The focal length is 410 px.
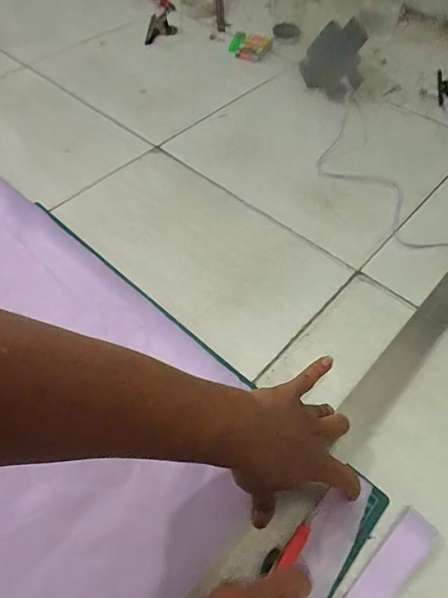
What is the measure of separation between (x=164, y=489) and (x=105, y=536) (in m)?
0.061

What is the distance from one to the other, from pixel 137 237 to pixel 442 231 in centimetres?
43.2

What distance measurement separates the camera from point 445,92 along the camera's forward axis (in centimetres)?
78.3

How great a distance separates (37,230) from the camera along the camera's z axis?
1.869 feet

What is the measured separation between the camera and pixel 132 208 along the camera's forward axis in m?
0.633

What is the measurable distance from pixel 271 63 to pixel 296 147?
27.5 centimetres

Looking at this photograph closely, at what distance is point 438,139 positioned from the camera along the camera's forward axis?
693mm

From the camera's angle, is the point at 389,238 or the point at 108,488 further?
the point at 389,238

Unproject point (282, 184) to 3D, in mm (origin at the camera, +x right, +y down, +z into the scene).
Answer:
(93, -182, 656)

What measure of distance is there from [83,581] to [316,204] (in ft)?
1.766

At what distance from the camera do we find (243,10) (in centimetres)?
104.1

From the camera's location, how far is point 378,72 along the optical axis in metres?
0.819

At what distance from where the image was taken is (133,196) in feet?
2.114

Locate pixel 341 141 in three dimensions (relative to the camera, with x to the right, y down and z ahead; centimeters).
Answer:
(19.4, -26.2, 68.5)

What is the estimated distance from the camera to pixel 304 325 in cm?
50.0

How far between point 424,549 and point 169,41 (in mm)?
985

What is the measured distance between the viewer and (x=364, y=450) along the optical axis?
411 millimetres

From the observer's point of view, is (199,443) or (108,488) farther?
(108,488)

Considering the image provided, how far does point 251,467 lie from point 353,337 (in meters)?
0.241

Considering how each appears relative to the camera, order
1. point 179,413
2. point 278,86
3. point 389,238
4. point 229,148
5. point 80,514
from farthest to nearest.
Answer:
1. point 278,86
2. point 229,148
3. point 389,238
4. point 80,514
5. point 179,413

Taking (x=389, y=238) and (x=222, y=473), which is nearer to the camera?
(x=222, y=473)

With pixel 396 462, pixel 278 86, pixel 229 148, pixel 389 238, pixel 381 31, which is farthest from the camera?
pixel 381 31

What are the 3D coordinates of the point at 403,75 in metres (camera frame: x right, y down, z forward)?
(0.354, -0.440, 0.814)
